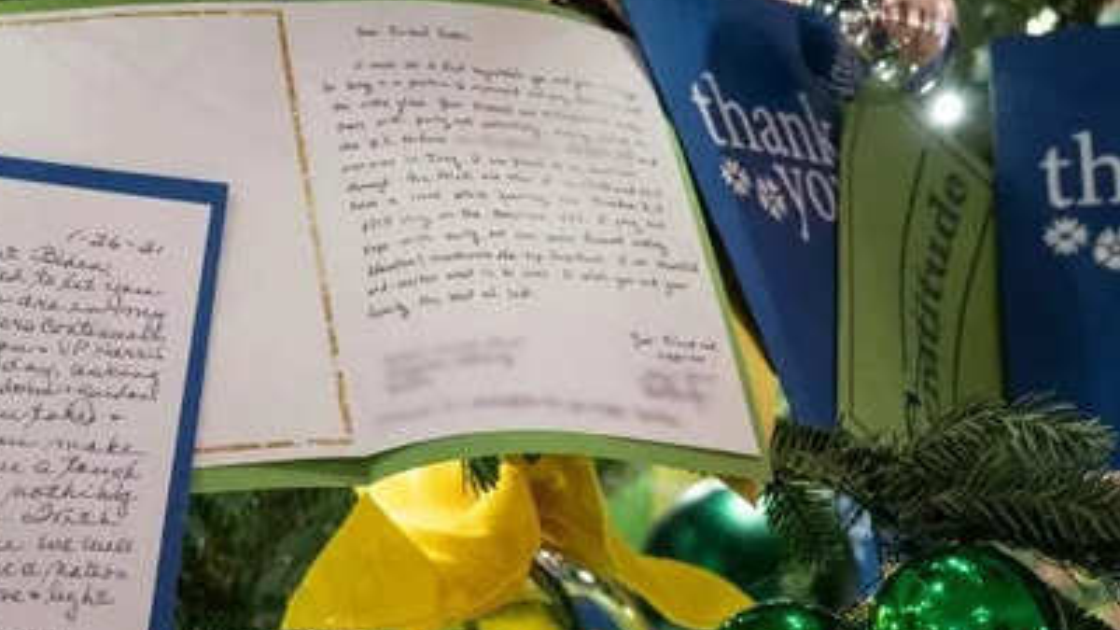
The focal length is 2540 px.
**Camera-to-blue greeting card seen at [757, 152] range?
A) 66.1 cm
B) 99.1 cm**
A

